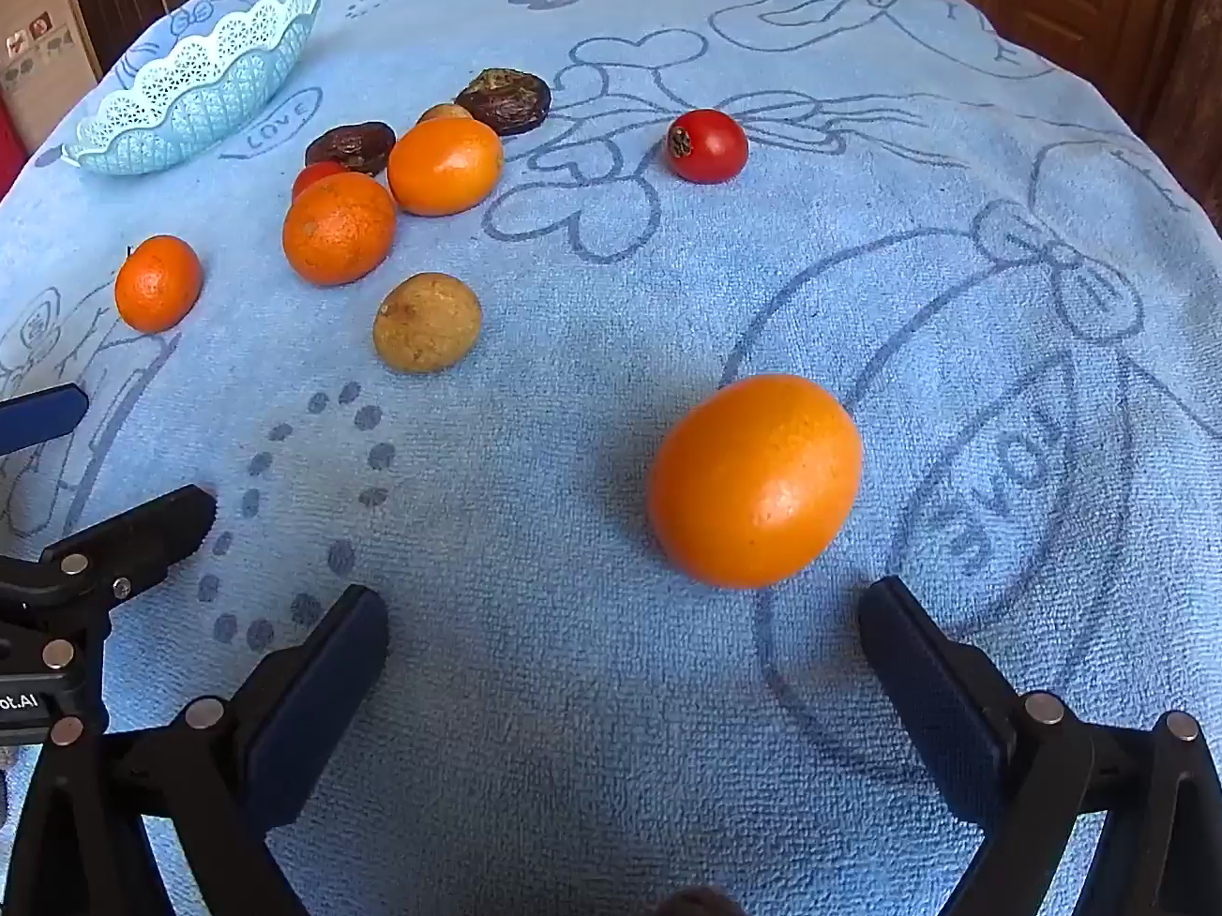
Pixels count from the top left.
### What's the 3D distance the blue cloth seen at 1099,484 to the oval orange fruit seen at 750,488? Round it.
It comes to 10 cm.

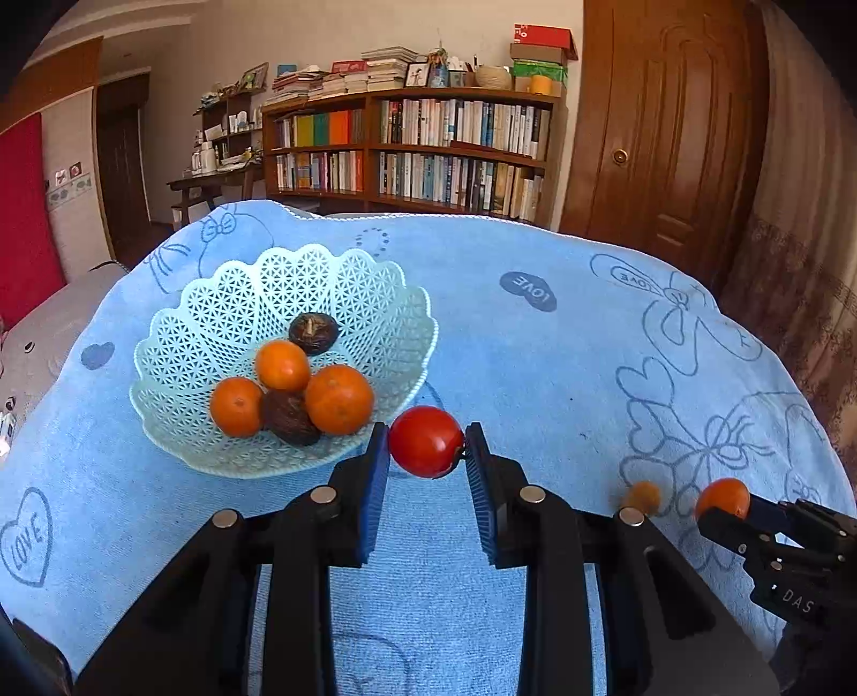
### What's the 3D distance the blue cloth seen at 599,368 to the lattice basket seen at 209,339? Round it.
It comes to 34 cm.

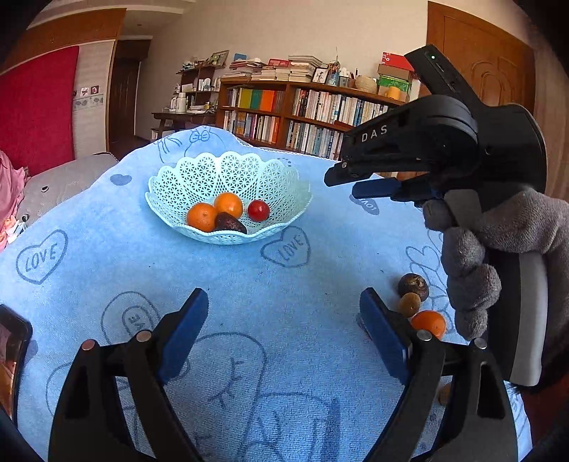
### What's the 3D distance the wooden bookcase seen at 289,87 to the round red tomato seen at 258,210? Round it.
It comes to 145 cm.

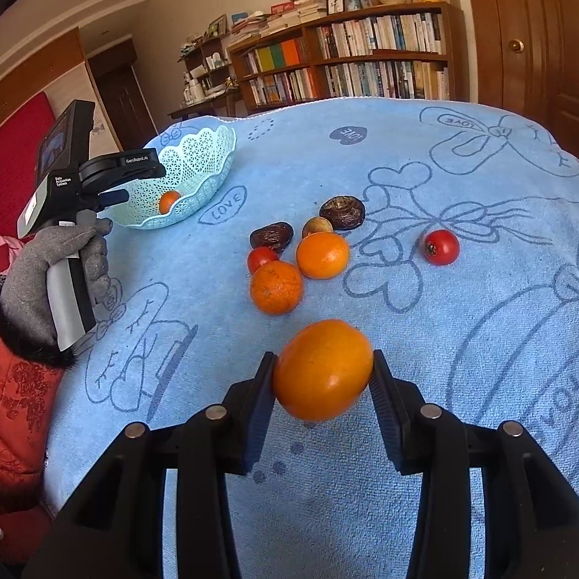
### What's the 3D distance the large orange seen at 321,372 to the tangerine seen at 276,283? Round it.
It comes to 11 cm.

